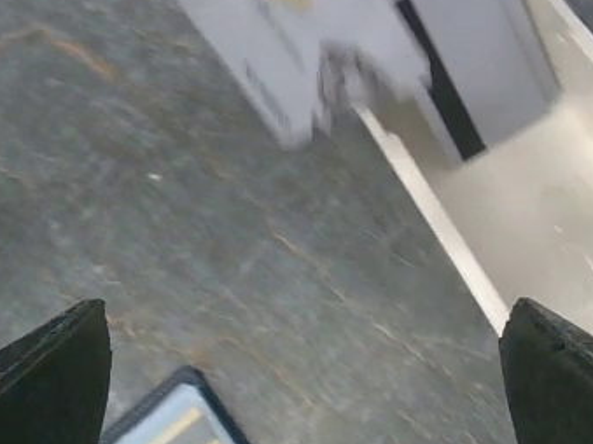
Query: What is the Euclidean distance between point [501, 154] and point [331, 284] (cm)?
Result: Approx. 10.2 centimeters.
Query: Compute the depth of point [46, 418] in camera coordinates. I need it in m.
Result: Approx. 0.113 meters.
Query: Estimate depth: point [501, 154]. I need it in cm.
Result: Approx. 36.0 centimeters.
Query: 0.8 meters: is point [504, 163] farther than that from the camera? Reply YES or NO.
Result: NO.
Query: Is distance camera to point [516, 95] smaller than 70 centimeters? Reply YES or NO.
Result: YES.
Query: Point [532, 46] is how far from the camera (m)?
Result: Approx. 0.347 meters.
